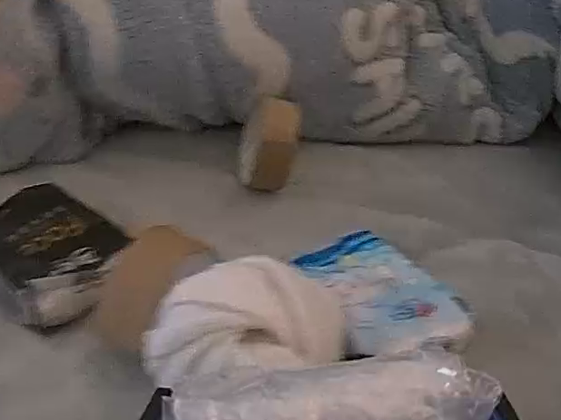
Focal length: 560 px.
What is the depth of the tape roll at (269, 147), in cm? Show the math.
Actual size ≈ 4.8 cm
Edge pixels: (260, 193), (279, 99)
Size in pixels = √((279 − 260)² + (193 − 99)²) = 96 px
Distance = focal length × actual size ÷ size in pixels = 560 × 4.8 ÷ 96 = 28.0 cm
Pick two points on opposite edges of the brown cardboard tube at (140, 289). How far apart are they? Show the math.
Actual size ≈ 4.8 cm
Edge pixels: (103, 339), (184, 232)
Size in pixels = √((184 − 103)² + (339 − 232)²) = 134 px
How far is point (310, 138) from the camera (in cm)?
32.5
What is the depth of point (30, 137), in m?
0.255
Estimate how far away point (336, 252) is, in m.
0.241
